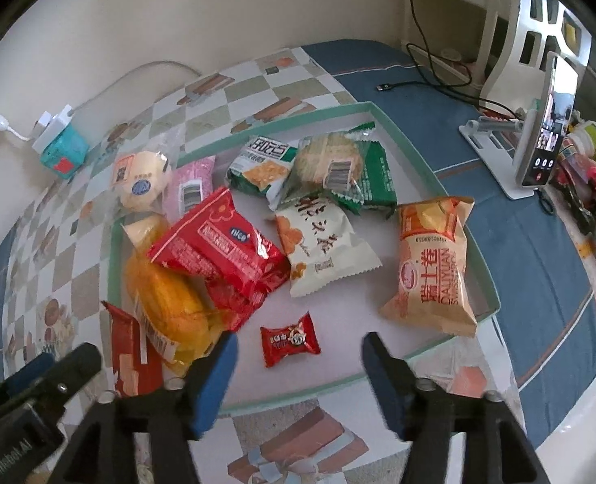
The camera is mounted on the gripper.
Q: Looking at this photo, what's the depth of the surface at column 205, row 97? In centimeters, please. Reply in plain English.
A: From the viewpoint of this photo, the surface at column 205, row 97 is 33.5 cm away.
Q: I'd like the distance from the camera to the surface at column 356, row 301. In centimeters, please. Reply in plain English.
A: The surface at column 356, row 301 is at a depth of 17.1 cm.
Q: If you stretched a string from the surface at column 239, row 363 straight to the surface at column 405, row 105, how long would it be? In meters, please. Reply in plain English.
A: The surface at column 239, row 363 and the surface at column 405, row 105 are 0.338 m apart.
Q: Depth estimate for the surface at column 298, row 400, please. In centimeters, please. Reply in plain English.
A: The distance from the camera to the surface at column 298, row 400 is 14.7 cm.
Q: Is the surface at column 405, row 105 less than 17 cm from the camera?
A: No
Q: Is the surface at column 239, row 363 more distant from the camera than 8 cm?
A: Yes
